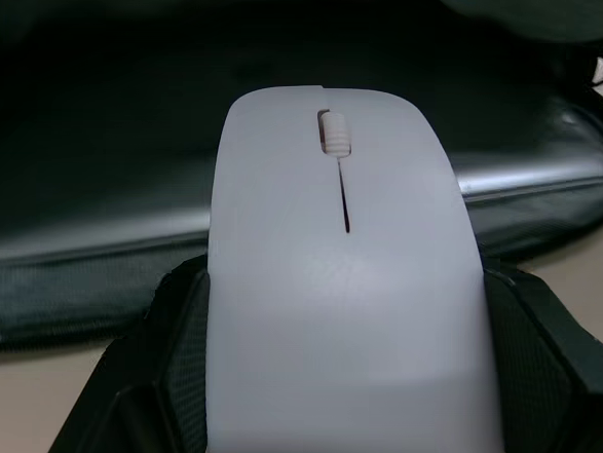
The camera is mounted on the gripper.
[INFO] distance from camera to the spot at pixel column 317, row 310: 76 mm
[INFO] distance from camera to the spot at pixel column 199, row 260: 86 mm
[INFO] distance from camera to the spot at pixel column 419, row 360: 73 mm
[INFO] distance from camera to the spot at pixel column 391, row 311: 76 mm
